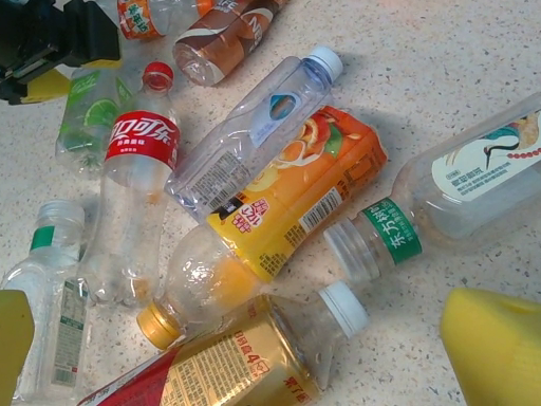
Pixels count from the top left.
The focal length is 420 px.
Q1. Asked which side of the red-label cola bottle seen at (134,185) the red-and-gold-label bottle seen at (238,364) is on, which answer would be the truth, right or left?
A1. right

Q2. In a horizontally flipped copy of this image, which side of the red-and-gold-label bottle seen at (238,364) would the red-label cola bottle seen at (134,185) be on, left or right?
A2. right

